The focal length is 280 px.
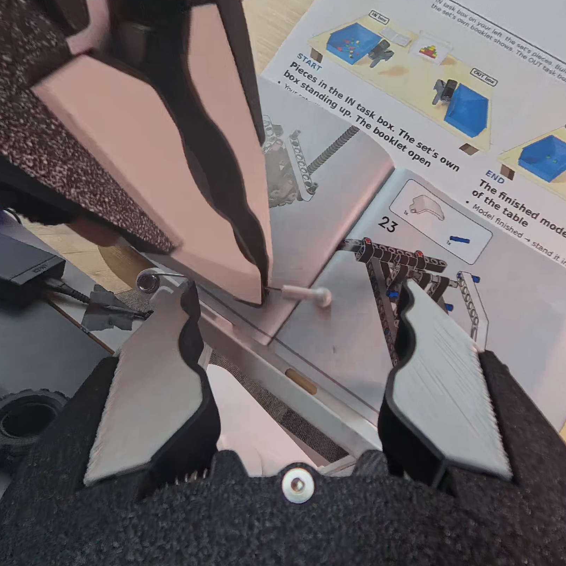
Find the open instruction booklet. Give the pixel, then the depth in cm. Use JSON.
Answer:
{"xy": [332, 193], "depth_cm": 15.3}

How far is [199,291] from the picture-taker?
0.149 m

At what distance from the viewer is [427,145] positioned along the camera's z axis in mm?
161

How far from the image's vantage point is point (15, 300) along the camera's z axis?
296mm

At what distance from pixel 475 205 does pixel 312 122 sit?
0.330ft

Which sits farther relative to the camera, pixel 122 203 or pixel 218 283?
pixel 218 283

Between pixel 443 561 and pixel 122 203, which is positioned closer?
pixel 443 561

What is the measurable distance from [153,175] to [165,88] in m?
0.029

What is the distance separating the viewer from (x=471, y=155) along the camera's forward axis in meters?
0.158

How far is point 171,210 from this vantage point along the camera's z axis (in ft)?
0.262

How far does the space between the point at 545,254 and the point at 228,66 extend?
0.581 ft

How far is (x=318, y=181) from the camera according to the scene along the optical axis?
0.503 ft

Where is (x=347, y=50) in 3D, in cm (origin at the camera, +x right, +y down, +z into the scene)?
(3.8, -13.4, 17.3)

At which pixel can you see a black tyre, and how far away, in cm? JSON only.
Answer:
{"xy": [15, 422], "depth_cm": 20.0}

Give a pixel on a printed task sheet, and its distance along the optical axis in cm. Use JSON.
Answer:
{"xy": [510, 40], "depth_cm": 16.9}

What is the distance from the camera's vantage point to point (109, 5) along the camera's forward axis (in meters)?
0.082

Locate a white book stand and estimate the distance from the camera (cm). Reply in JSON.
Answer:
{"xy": [292, 368], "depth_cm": 14.4}

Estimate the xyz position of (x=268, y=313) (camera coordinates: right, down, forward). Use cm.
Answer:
(-0.7, 1.6, 14.8)

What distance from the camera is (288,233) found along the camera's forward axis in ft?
0.494

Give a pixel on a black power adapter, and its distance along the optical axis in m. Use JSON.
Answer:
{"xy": [8, 266], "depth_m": 0.301}

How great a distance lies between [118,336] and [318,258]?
0.277 m

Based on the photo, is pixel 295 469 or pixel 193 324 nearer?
pixel 295 469
